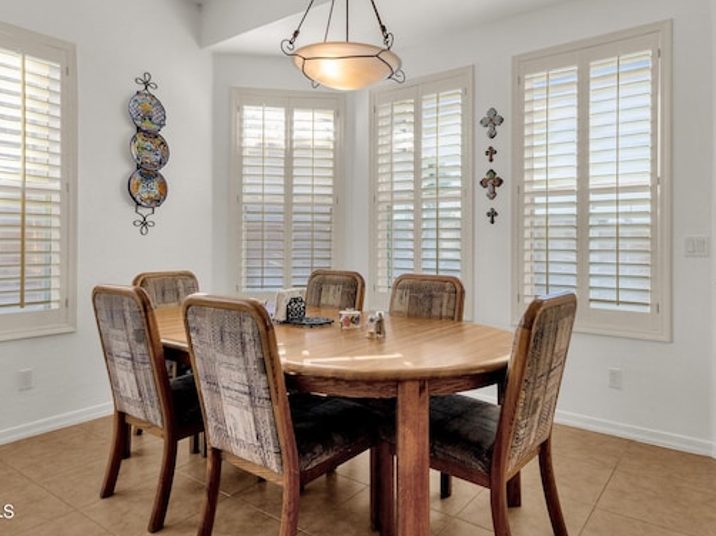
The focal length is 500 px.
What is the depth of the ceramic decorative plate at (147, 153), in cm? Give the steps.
Opposite edges: (130, 151), (169, 151)
Real span ≈ 27.8 cm
Span in pixels = 169 − 130 = 39 px
Depth = focal length × real span / span in pixels = 500 × 27.8 / 39 = 356.4 cm
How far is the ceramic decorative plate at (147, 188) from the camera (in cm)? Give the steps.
Opposite edges: (127, 188), (168, 188)
Real span ≈ 28.6 cm
Span in pixels = 168 − 127 = 41 px
Depth = focal length × real span / span in pixels = 500 × 28.6 / 41 = 348.8 cm
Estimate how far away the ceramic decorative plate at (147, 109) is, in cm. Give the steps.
Opposite edges: (147, 91), (147, 132)
Real span ≈ 28.9 cm
Span in pixels = 132 − 91 = 41 px
Depth = focal length × real span / span in pixels = 500 × 28.9 / 41 = 352.4 cm
